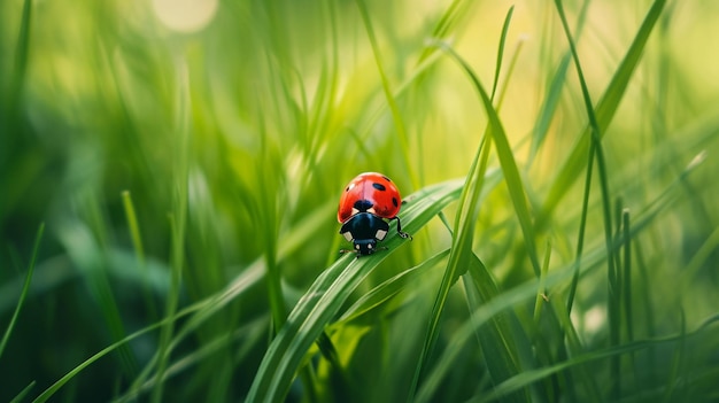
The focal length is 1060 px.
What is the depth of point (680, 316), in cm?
9.2
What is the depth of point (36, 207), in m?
0.117
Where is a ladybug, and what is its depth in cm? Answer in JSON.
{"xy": [369, 211], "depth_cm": 9.3}
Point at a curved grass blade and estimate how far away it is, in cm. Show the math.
Pixel: (503, 160)
Endpoints: (443, 43), (538, 274)
Size in pixels = sqrt((538 - 443)**2 + (274 - 43)**2) = 250 px
Physical size ~ 1.9 cm
Depth = focal length * physical size / size in pixels = 1060 * 1.9 / 250 = 8.1 cm
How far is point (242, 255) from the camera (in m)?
0.108
